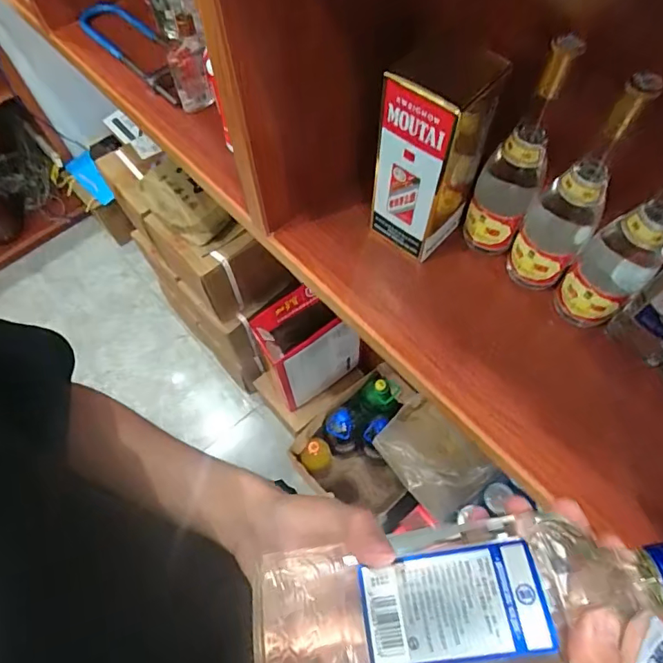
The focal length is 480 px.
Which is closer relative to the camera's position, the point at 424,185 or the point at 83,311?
the point at 424,185

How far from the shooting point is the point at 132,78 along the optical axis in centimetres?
81.8

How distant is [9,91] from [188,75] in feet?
3.75

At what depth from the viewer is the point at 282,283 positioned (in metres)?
1.24

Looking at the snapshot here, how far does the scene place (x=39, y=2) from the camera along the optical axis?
974mm

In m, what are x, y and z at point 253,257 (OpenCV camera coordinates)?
(-0.189, -0.177, 1.153)

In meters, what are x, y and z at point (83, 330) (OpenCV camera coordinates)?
(-0.926, -0.004, 1.782)

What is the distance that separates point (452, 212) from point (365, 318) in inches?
6.91

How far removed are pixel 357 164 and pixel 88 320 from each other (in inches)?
60.16

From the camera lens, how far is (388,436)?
3.210 ft

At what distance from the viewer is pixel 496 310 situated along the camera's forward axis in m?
0.61

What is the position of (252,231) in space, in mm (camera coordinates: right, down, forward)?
(-114, -144, 686)

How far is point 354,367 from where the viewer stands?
146.5 centimetres

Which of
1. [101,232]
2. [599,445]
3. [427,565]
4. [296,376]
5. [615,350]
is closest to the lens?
[427,565]

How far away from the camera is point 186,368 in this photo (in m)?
1.73

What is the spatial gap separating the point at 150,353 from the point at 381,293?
134.1cm

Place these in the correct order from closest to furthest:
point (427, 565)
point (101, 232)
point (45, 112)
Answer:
1. point (427, 565)
2. point (45, 112)
3. point (101, 232)

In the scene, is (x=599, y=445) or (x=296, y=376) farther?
(x=296, y=376)

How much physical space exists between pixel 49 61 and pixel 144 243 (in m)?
0.72

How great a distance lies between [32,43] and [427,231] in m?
1.59

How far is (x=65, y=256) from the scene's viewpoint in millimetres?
1966

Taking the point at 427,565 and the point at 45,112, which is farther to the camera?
the point at 45,112

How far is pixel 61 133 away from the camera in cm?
173.0
